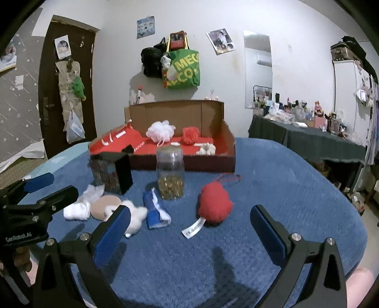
the blue tube at 155,210 camera distance (cm): 18
farther from lens, pixel 240,248 or the dark side table at 308,140: dark side table at 308,140
estimated depth of the cream scrunchie at 206,149 (cm): 33
viewer distance to the red puff at 191,135 (cm): 44
